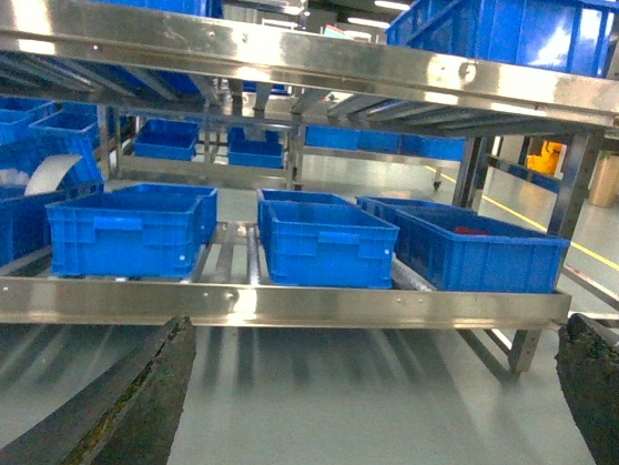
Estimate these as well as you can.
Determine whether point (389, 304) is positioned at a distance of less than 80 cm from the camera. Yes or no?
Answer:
no
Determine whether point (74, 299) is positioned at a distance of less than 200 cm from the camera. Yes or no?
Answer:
yes
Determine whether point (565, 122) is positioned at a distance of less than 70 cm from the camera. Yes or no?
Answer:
no
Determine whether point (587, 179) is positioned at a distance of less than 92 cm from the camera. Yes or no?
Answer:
no
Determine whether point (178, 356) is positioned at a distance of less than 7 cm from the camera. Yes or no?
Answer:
no
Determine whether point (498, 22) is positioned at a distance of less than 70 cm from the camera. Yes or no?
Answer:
no
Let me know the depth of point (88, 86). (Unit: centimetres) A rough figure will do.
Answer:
161 cm
